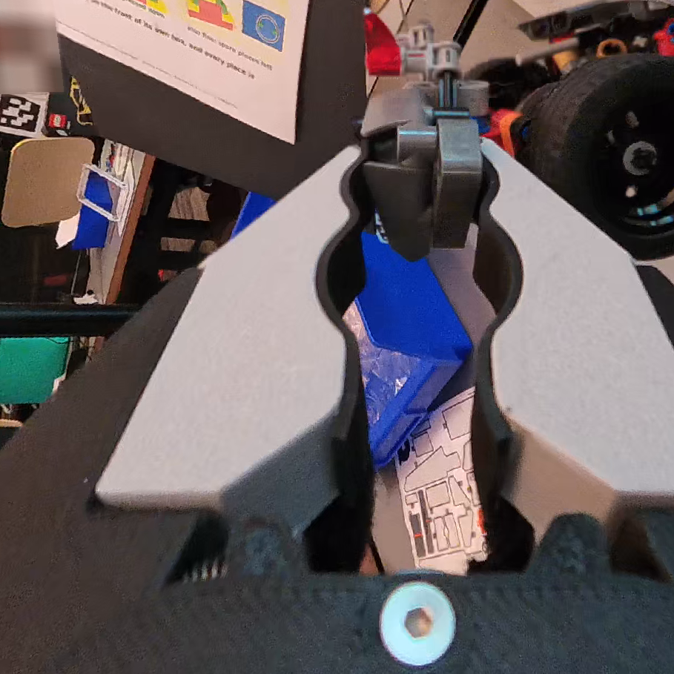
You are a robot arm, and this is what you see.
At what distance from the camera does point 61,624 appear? 6.3 cm
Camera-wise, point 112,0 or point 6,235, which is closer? Point 112,0
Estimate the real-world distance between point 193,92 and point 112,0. 8.0 cm
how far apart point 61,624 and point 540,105 12.4 cm
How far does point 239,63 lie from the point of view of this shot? 38.2 cm
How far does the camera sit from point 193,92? 42.6 cm
